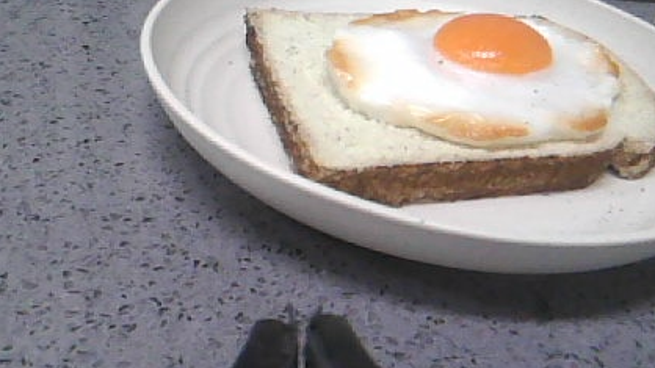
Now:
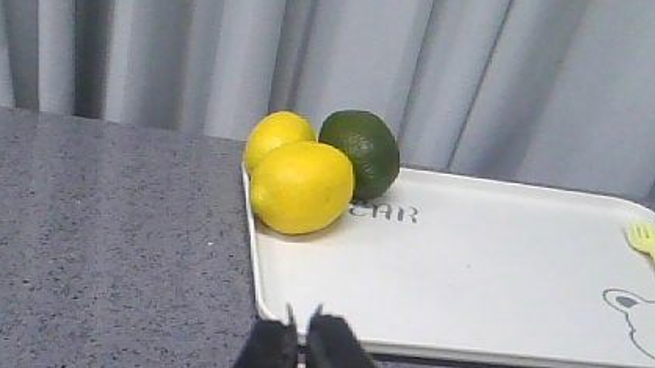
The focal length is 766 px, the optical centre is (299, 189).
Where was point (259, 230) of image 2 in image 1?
out of view
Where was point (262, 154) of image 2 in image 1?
out of view
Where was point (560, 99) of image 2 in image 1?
out of view
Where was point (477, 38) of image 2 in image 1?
out of view
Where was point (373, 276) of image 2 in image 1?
out of view
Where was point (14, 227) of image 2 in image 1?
out of view
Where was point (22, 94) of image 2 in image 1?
out of view
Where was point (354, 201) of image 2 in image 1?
out of view
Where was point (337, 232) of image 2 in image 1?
out of view
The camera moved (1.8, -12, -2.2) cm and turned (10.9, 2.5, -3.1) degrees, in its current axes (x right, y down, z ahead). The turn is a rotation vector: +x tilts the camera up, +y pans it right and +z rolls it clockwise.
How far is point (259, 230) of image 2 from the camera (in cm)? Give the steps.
In image 1: out of view, so can't triangulate
Depth by eye ~ 54.7 cm
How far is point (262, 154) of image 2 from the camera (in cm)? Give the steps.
In image 1: out of view, so can't triangulate
Depth by eye ~ 58.3 cm
